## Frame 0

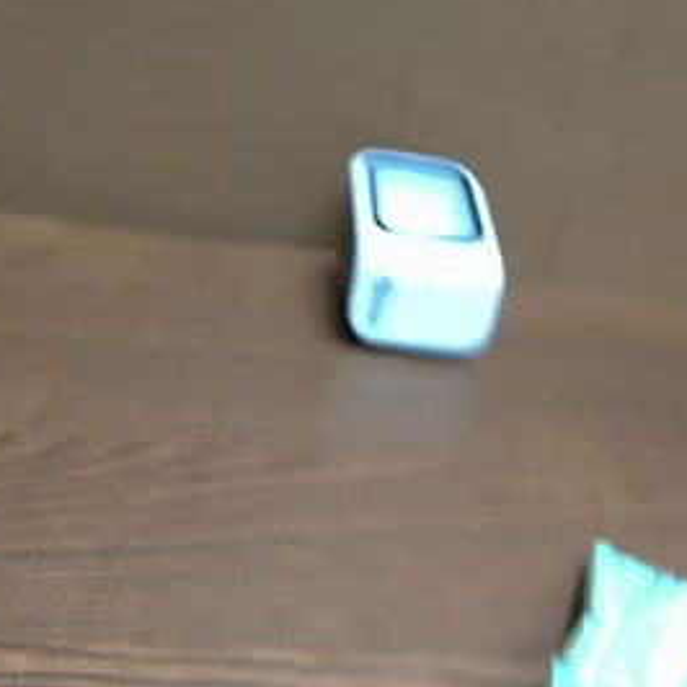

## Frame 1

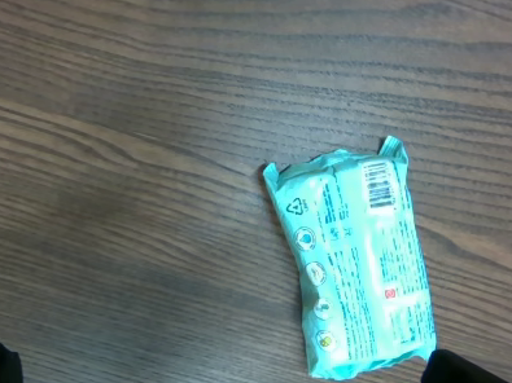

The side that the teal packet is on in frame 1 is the right.
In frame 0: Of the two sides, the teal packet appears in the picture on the right.
